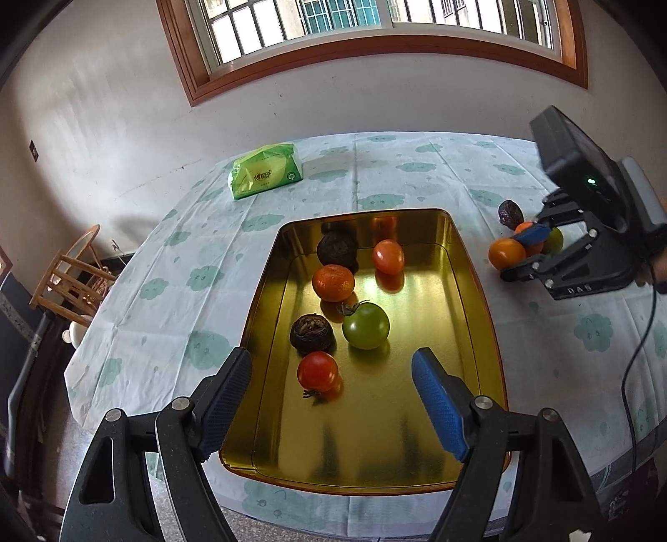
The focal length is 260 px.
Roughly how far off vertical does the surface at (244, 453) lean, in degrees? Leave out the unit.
3
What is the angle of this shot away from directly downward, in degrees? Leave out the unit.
45
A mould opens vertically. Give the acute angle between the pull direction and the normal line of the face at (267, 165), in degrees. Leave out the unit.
64
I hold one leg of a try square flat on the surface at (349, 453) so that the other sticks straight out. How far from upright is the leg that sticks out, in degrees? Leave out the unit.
0
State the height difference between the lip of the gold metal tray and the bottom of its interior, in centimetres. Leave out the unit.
4.4
